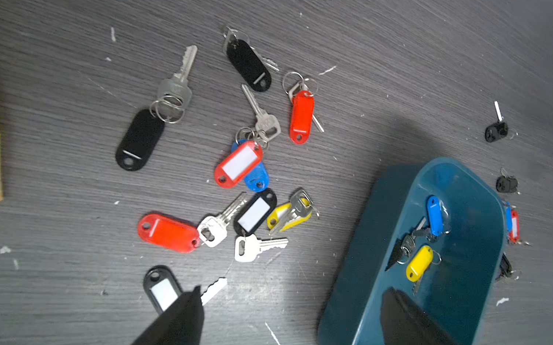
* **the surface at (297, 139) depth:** 0.246 m
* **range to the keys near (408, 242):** 0.300 m
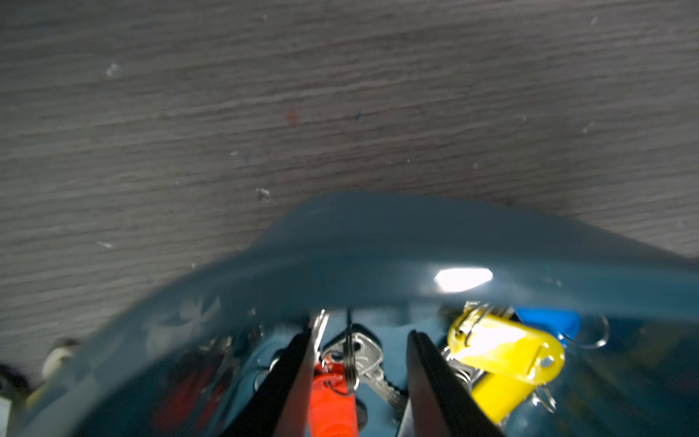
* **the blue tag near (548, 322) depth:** 0.097 m
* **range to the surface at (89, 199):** 0.082 m
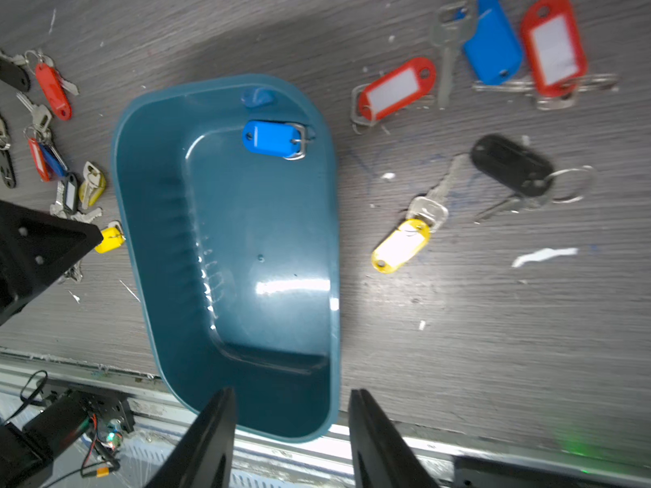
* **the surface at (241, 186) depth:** 0.234 m
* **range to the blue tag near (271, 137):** 0.202 m
